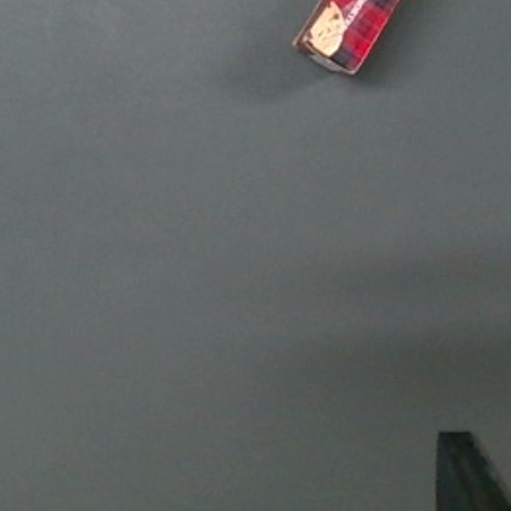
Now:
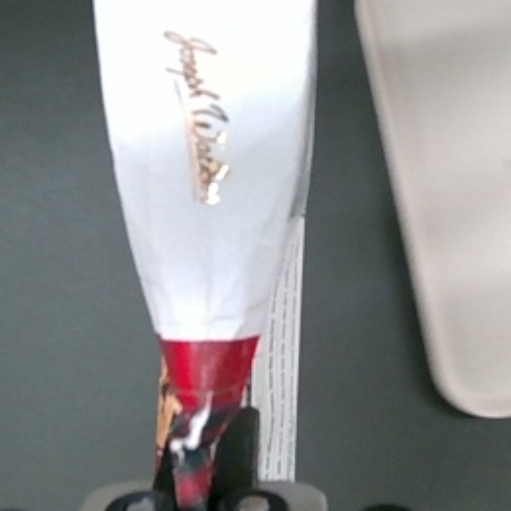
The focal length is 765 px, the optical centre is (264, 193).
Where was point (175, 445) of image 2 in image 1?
moved
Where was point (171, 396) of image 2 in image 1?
moved
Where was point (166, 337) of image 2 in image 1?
moved
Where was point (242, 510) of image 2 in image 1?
on the gripper
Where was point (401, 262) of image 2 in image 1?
out of view
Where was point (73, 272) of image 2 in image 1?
out of view
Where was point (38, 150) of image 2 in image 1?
out of view
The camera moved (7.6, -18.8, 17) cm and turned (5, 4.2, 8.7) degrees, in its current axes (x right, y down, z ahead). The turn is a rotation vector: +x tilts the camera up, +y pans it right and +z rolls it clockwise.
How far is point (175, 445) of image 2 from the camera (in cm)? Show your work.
Match in image 1: it moved, so can't triangulate
Estimated depth ≈ 12.9 cm
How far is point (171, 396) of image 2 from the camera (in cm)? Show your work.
Match in image 1: it moved, so can't triangulate
Estimated depth ≈ 13.2 cm
